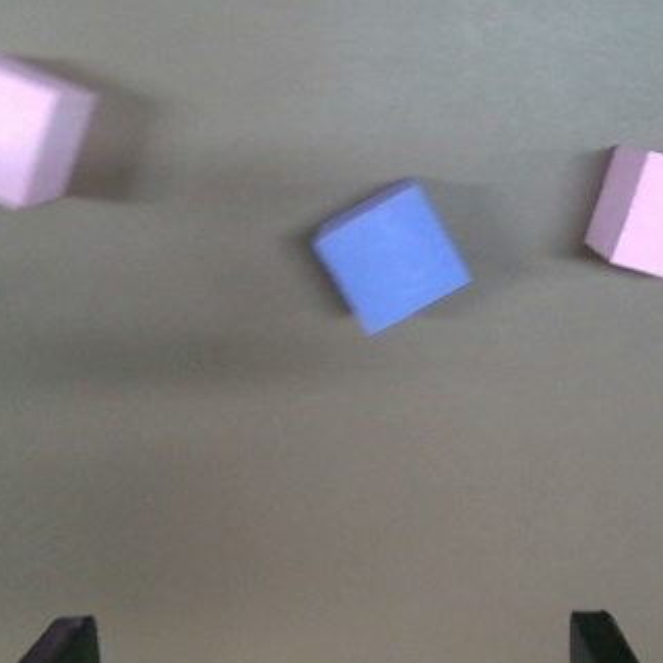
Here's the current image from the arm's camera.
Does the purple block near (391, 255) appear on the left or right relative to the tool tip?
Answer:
right
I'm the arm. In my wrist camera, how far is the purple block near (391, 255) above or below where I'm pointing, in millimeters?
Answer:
Around 70 mm up, I think.
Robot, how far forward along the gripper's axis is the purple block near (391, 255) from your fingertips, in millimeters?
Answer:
I'd say 260 mm.
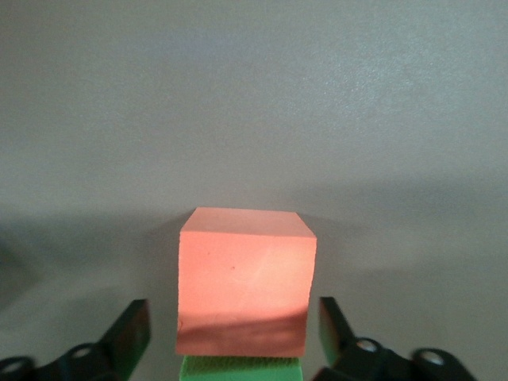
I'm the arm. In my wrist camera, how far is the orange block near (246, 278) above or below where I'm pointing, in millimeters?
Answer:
Around 24 mm up, I think.
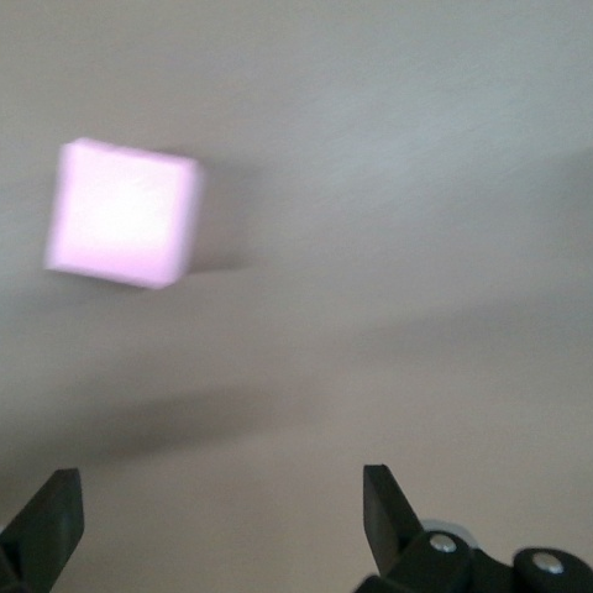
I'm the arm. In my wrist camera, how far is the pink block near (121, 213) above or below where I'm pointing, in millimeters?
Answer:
Around 93 mm up, I think.
